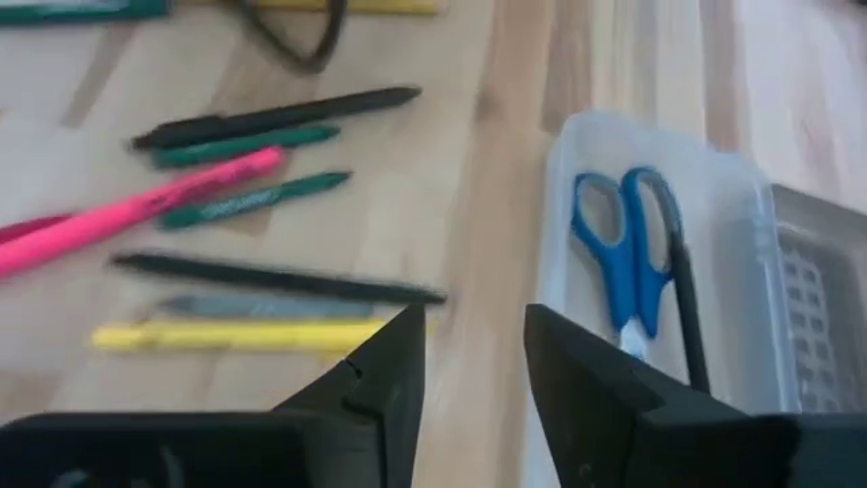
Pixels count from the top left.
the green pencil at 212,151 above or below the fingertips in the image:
above
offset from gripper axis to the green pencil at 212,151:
4.6 inches to the left, 1.0 inches up
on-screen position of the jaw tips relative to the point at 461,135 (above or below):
below
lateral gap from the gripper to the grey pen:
3.8 inches to the left
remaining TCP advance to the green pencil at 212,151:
4.5 inches
